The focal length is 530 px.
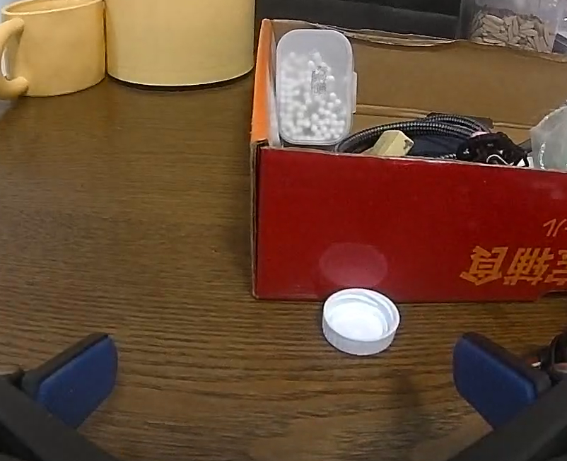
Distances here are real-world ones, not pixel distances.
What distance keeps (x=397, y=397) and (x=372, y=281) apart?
0.171 ft

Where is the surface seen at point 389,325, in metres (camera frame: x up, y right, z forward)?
(-0.037, 0.041, 0.202)

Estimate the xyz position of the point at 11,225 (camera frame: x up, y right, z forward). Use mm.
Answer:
(2, -146, 259)

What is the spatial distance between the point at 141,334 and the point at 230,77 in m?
0.309

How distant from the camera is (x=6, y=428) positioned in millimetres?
73

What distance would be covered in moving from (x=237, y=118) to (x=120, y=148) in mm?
94

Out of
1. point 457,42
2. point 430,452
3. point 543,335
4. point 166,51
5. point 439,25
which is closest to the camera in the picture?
point 430,452

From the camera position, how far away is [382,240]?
202mm

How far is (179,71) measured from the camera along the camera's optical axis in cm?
43.0

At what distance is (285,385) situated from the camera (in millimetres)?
186

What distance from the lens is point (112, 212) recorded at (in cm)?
27.4

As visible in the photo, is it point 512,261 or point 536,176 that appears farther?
point 512,261

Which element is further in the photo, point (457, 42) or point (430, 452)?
point (457, 42)

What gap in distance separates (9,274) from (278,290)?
0.127 metres

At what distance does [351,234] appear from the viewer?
20.1 cm

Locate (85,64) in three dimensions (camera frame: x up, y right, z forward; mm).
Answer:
(143, -173, 421)

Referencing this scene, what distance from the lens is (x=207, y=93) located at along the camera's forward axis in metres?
0.432

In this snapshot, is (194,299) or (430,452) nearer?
(430,452)

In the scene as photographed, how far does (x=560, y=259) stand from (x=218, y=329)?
0.151 meters

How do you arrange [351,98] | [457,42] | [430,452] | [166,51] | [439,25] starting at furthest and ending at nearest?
[439,25]
[166,51]
[457,42]
[351,98]
[430,452]

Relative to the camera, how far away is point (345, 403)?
0.593 feet

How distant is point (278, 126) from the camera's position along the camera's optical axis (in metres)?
0.275

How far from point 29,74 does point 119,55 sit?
0.082 m
